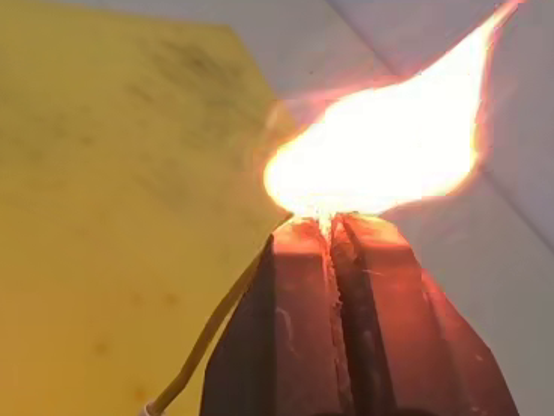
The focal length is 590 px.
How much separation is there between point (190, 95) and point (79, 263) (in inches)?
7.57

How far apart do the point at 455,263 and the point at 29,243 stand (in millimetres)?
345

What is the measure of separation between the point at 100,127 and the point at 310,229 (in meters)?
0.304

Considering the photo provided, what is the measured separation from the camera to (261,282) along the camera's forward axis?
0.076 m

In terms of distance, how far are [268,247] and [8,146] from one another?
275 millimetres

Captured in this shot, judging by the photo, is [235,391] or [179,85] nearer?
[235,391]

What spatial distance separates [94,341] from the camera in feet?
0.862

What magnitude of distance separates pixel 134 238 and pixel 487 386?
0.270 meters

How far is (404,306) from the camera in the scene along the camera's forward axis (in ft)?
0.232

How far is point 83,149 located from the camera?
34.3 centimetres

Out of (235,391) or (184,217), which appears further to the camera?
(184,217)

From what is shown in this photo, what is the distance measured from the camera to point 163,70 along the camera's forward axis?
0.445m

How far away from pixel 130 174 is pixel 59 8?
17.1 centimetres

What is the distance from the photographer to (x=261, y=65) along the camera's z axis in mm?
578

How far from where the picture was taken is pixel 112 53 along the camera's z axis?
42.6cm

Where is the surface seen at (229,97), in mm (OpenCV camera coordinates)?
(-38, -88, 469)

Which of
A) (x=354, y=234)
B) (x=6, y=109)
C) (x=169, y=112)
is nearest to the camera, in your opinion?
(x=354, y=234)

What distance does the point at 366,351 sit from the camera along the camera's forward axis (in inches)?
2.66

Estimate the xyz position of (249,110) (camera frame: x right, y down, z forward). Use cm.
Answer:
(-2.3, -7.7, 46.9)

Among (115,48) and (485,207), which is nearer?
(115,48)

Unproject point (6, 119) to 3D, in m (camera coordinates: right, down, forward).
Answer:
(-0.151, -0.049, 0.326)

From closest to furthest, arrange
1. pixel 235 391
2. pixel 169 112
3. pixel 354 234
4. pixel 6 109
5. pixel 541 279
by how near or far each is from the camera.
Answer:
1. pixel 235 391
2. pixel 354 234
3. pixel 6 109
4. pixel 169 112
5. pixel 541 279

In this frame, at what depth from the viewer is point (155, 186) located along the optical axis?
35.3cm
